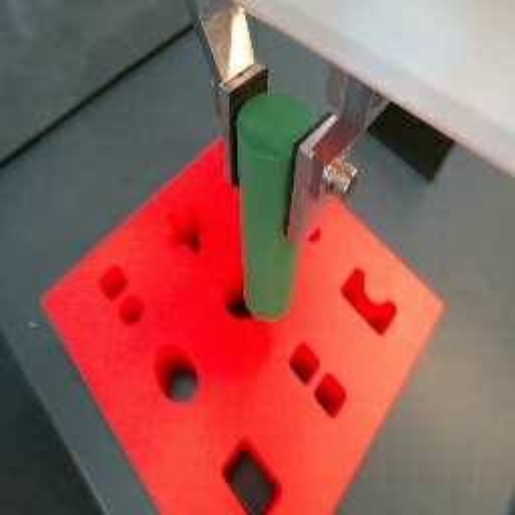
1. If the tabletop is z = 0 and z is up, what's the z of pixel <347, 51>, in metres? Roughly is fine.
About 0.23 m
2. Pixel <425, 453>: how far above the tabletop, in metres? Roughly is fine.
About 0.00 m
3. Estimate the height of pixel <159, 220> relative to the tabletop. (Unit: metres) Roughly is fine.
About 0.05 m
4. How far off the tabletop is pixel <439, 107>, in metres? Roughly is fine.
About 0.23 m
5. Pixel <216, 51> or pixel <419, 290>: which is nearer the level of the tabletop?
Pixel <419, 290>
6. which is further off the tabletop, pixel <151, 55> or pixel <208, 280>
Pixel <208, 280>
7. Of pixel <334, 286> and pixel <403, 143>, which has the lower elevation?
Pixel <403, 143>
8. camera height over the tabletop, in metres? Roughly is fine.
About 0.28 m
